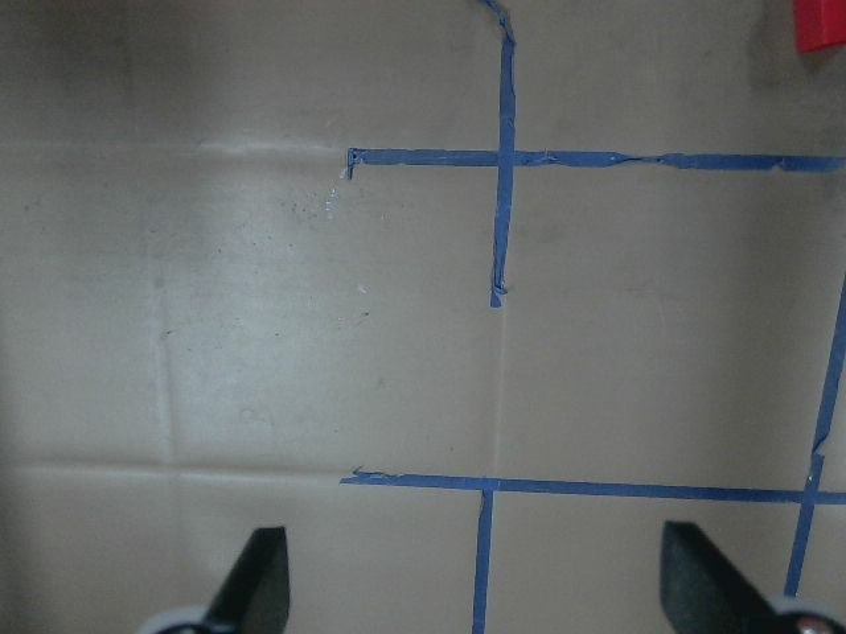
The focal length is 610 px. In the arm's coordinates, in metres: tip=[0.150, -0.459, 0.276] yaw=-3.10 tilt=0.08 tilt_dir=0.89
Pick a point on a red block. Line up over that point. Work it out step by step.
Red block: at (817, 20)
Spot straight below the gripper: (464, 328)
Error right in the picture: about 0.209 m
Error up in the picture: about 0.189 m
Picture right, in the arm's axes = (cos(yaw), sin(yaw)) = (cos(-3.10), sin(-3.10)) = (-0.999, -0.042)
Picture up, in the arm's axes = (-sin(yaw), cos(yaw)) = (0.042, -0.999)
Move = error right * picture right + error up * picture up = 0.209 * (-0.999, -0.042) + 0.189 * (0.042, -0.999) = (-0.201, -0.198) m
New position = tip + move = (0.150, -0.459) + (-0.201, -0.198) = (-0.051, -0.657) m
Length of the move = sqrt((-0.201)^2 + (-0.198)^2) = 0.282 m
Lined up to begin with (within 0.02 m)? 0.282 >= 0.02, so no
